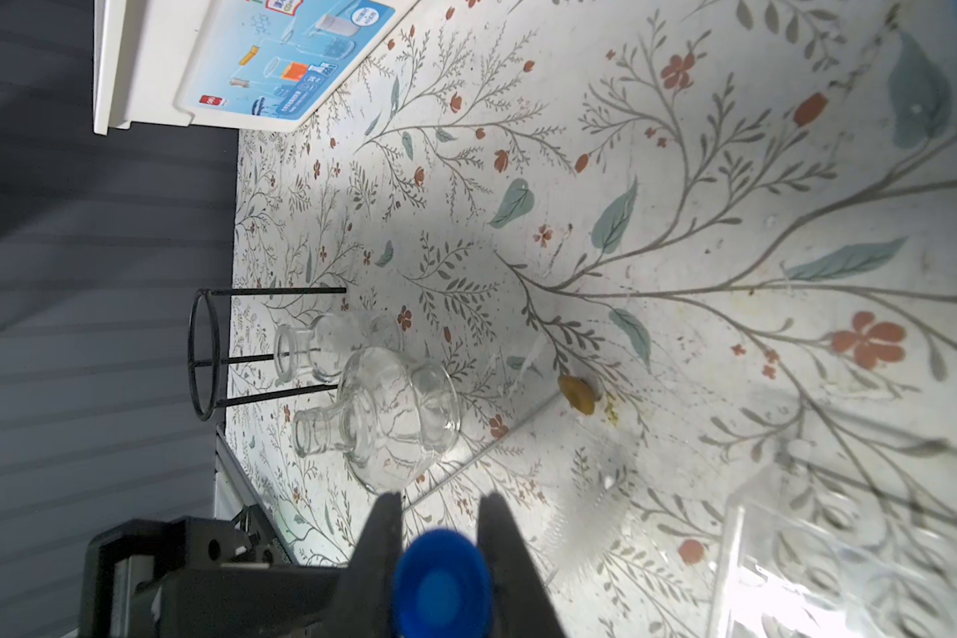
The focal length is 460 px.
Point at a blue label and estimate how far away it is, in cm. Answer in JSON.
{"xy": [287, 31], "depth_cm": 31.2}
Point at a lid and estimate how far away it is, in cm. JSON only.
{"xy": [441, 576], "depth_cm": 6.8}
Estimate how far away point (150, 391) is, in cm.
68.3
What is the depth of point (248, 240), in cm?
61.8
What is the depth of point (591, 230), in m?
0.21
